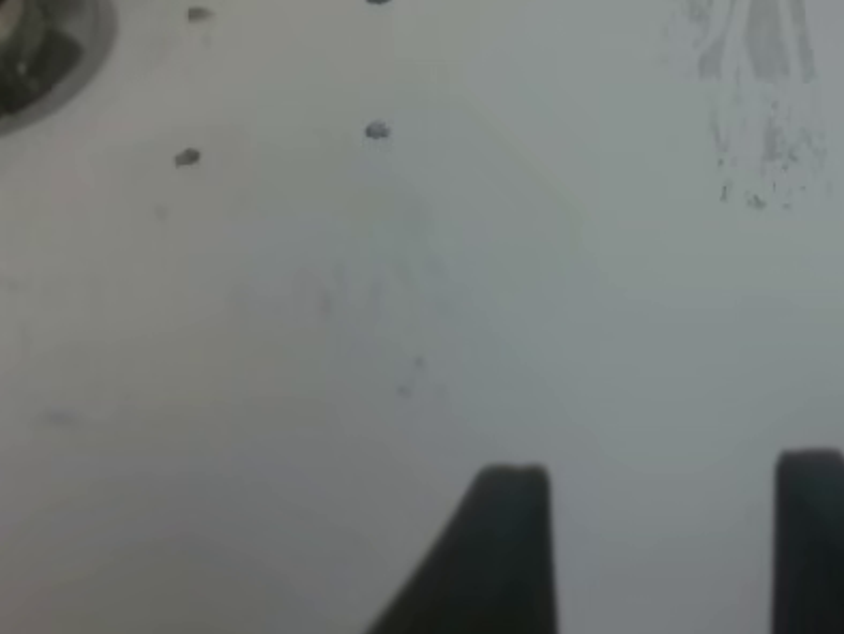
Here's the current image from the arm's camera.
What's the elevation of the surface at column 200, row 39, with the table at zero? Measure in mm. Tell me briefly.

Its height is 0 mm.

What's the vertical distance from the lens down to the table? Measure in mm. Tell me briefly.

It's 364 mm up.

